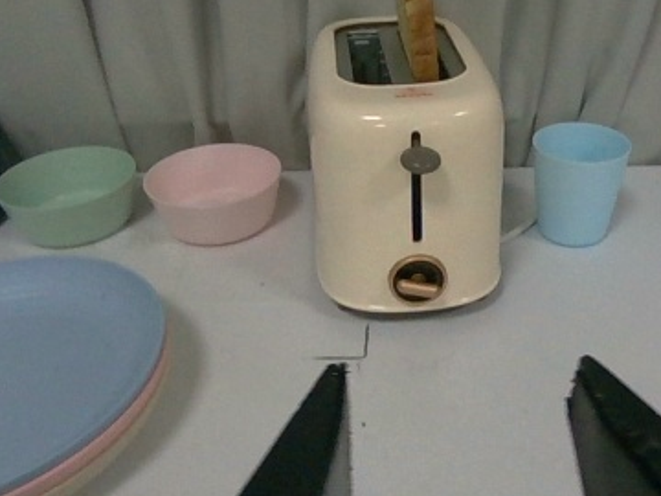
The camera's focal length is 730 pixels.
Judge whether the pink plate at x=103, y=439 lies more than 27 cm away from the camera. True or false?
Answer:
True
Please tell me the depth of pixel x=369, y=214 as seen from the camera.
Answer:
About 47.2 cm
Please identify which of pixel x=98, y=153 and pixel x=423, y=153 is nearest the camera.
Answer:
Pixel x=423, y=153
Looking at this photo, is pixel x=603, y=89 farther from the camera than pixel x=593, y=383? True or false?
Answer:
True
